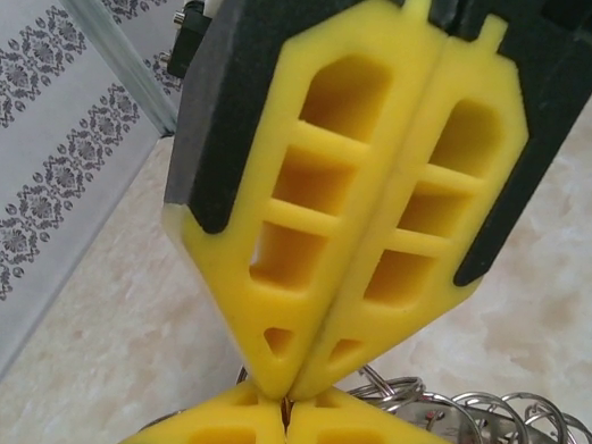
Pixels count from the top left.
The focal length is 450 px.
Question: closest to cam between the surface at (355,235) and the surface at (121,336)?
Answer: the surface at (355,235)

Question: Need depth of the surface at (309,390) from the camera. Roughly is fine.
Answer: approx. 8 cm

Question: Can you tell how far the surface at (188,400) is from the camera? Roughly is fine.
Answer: approx. 37 cm

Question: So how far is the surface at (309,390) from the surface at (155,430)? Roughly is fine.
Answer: approx. 3 cm

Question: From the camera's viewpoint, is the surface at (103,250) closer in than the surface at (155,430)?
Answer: no

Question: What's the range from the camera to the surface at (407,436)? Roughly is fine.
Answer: approx. 7 cm

